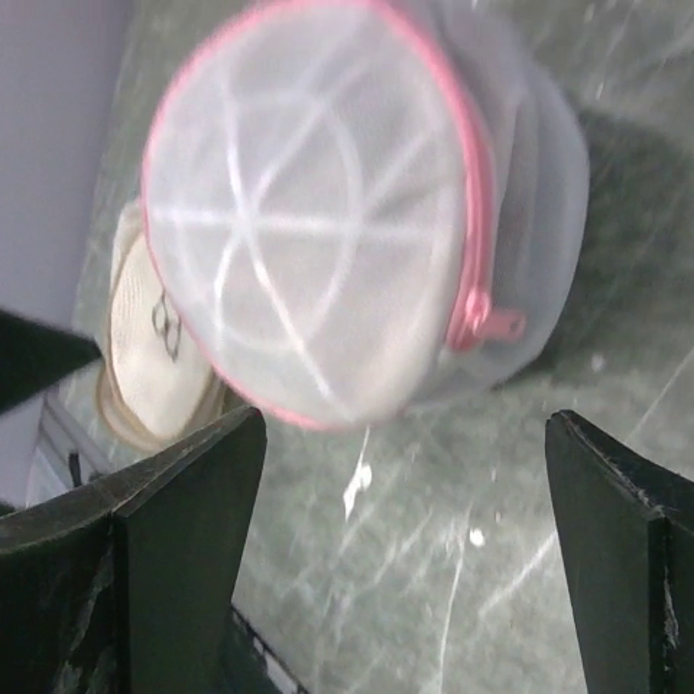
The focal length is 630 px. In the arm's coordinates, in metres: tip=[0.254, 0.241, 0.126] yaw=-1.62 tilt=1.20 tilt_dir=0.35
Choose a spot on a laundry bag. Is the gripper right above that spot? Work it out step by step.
Laundry bag: pixel (365, 165)
Where the gripper would land: (636, 432)
Gap right in the picture ≈ -0.027 m
Gap up in the picture ≈ 0.077 m
Picture right, in the arm's axes = (cos(yaw), sin(yaw)) = (cos(-1.62), sin(-1.62)) = (-0.049, -0.999)
Picture up, in the arm's axes = (-sin(yaw), cos(yaw)) = (0.999, -0.049)
Move = gap right · picture right + gap up · picture up = -0.027 · (-0.049, -0.999) + 0.077 · (0.999, -0.049) = (0.078, 0.023) m
Goal = tip + move = (0.254, 0.241) + (0.078, 0.023) = (0.332, 0.264) m
Distance to move = √(0.078² + 0.023²) = 0.081 m
Lined up (within 0.02 m)? 0.081 ≥ 0.02, so no
